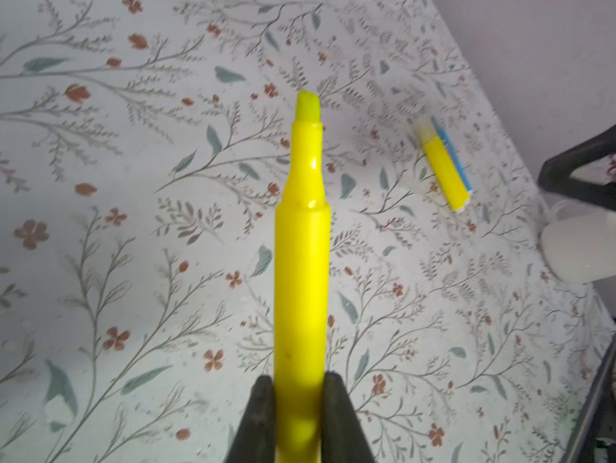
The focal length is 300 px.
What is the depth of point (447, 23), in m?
0.68
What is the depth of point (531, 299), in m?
0.41
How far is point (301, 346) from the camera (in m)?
0.08
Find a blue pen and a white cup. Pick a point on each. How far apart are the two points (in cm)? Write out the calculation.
Blue pen: pixel (440, 132), depth ≈ 42.2 cm
White cup: pixel (588, 246), depth ≈ 43.1 cm
Difference across the image ≈ 26.1 cm
Depth difference = 43.1 − 42.2 = 0.9 cm
Total distance = √(difference across the image² + depth difference²) = √(26.1² + 0.9²) = 26.1 cm
